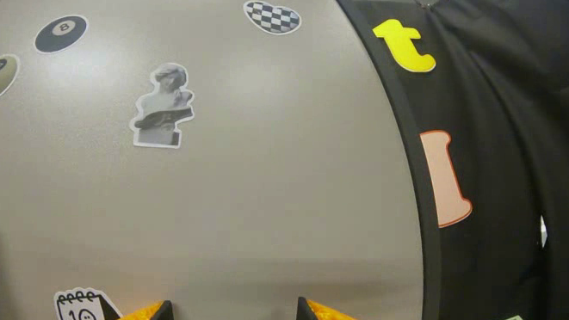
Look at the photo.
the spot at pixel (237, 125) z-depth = 19.3 centimeters
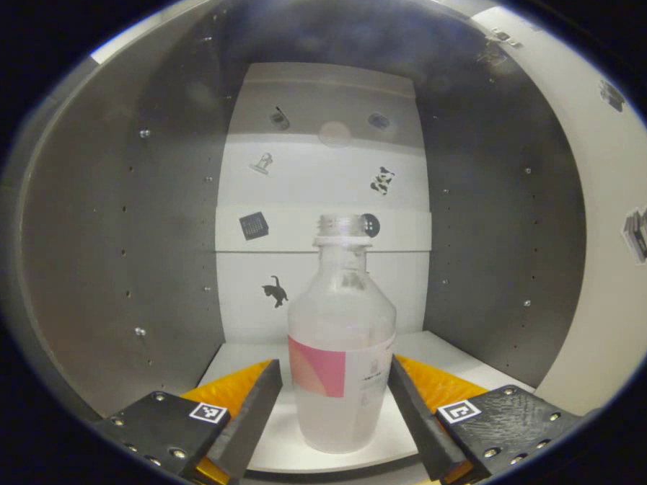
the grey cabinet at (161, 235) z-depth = 17.7 centimeters
